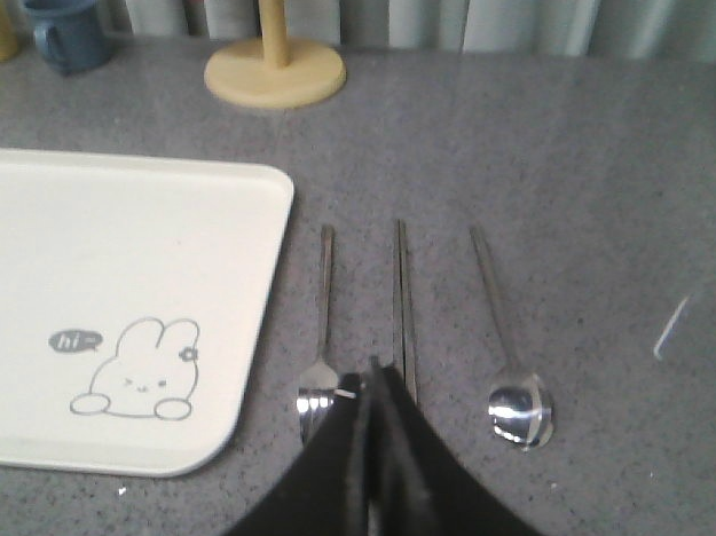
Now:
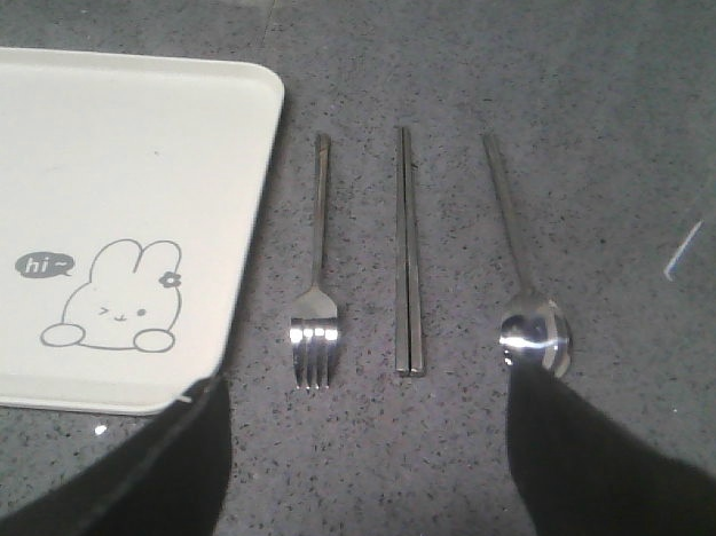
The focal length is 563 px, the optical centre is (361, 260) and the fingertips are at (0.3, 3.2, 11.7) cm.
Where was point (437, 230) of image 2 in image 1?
[430, 310]
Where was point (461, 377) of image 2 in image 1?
[453, 443]
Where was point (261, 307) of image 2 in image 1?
[271, 378]
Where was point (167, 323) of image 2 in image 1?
[185, 393]
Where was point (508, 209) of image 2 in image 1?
[494, 291]
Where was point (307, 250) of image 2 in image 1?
[313, 327]
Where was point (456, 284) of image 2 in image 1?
[448, 359]
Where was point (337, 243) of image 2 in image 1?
[340, 322]
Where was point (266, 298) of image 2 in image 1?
[275, 370]
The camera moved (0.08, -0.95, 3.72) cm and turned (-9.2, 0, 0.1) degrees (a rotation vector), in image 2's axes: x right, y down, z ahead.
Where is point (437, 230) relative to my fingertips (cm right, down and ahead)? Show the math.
Same point in image 1: (430, 310)
Lens distortion: small
With the camera's turn undone = (430, 310) rotated by (9.2, 0, -0.1) degrees = (430, 219)
Shift in y = 219 - 230 = -11 px
Pixels from centre = 219 - 260 = -41 px
Depth = (focal length * move down - pixels from centre * move ahead) / shift = (563 * (-0.95) - (-41) * 3.72) / (-11) = (-534.85 - (-152.52)) / (-11) = -382.33 / (-11) = 34.8 cm
Right of the camera = (x - centre x) * depth / focal length = (437 - 361) * 34.8 / 563 = 4.7 cm
Down from the camera = (y - centre y) * depth / focal length = (230 - 260) * 34.8 / 563 = -1.9 cm
From the fingertips = (right, down, depth) - fingertips = (4.7, -1.9, 34.8) - (0.3, 3.2, 11.7) = (4.4, -5.1, 23.1) cm
Between the fingers? no
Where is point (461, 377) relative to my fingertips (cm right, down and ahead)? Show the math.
Same point in image 1: (453, 443)
Lens distortion: small
With the camera's turn undone = (453, 443) rotated by (9.2, 0, -0.1) degrees = (450, 347)
Shift in y = 347 - 377 = -30 px
Pixels from centre = 347 - 260 = 87 px
Depth = (focal length * move down - pixels from centre * move ahead) / shift = (563 * (-0.95) - 87 * 3.72) / (-30) = (-534.85 - 323.64) / (-30) = -858.49 / (-30) = 28.6 cm
Right of the camera = (x - centre x) * depth / focal length = (461 - 361) * 28.6 / 563 = 5.1 cm
Down from the camera = (y - centre y) * depth / focal length = (377 - 260) * 28.6 / 563 = 5.9 cm
From the fingertips = (right, down, depth) - fingertips = (5.1, 5.9, 28.6) - (0.3, 3.2, 11.7) = (4.8, 2.7, 16.9) cm
Between the fingers? no
